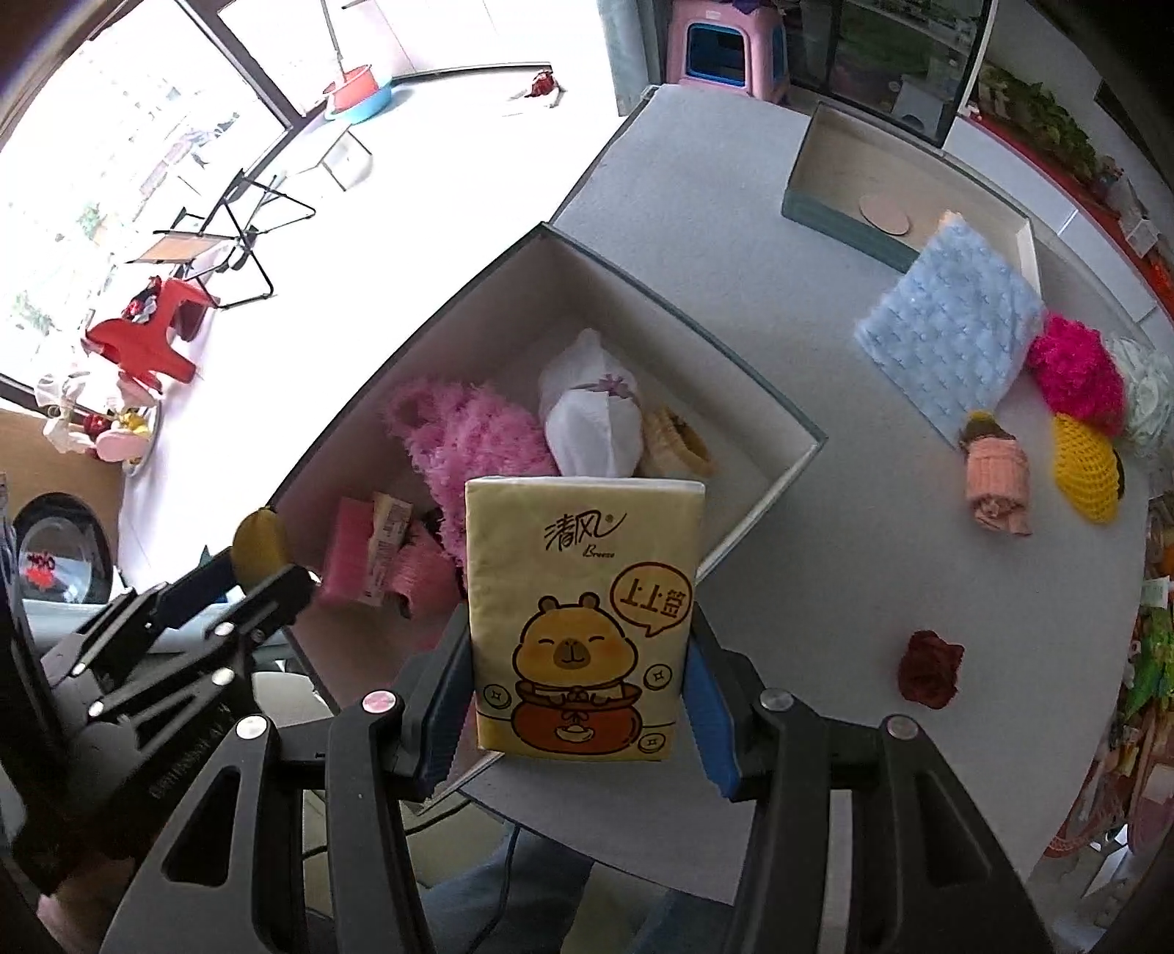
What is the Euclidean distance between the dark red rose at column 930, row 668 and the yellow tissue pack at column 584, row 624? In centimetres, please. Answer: Somewhere around 25.9 centimetres.
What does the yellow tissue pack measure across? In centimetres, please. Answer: Probably around 5.0 centimetres.
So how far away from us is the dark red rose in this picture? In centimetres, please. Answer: I'd say 20.5 centimetres.
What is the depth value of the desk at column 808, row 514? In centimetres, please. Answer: Roughly 26.6 centimetres from the viewpoint.
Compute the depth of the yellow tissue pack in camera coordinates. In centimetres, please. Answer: It's about 9.6 centimetres away.
